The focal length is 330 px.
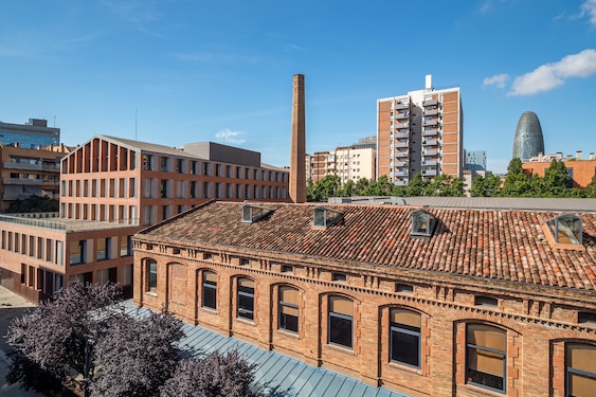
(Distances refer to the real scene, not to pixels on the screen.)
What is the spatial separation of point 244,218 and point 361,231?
284 inches

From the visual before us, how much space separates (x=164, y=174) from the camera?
4208 centimetres

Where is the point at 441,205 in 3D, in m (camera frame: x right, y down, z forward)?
(12.27, 0.62, 28.46)

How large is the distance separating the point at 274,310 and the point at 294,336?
56.7 inches

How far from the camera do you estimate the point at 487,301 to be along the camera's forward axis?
11522 millimetres

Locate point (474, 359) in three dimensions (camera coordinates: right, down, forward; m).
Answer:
(6.17, 5.62, 11.81)

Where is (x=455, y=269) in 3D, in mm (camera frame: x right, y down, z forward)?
(5583, 2510, 11886)

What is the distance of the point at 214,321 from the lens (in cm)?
1750

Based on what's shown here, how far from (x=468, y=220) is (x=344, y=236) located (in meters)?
5.65

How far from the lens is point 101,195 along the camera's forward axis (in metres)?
41.8

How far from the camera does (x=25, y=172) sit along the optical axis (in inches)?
2257

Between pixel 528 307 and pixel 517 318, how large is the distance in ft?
1.68

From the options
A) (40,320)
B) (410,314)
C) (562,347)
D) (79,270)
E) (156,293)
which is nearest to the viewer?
(562,347)

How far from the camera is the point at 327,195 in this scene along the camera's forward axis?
75.2m

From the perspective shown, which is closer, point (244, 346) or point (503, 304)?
point (503, 304)

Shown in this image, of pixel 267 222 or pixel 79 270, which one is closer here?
pixel 267 222

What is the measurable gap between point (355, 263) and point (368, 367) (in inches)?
162

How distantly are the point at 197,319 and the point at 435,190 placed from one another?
2199 inches

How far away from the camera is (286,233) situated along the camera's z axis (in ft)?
55.8

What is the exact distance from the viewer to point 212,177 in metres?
50.6

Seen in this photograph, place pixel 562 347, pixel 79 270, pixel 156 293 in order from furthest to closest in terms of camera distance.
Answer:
pixel 79 270 → pixel 156 293 → pixel 562 347

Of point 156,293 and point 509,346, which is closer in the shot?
point 509,346

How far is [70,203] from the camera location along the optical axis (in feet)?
148
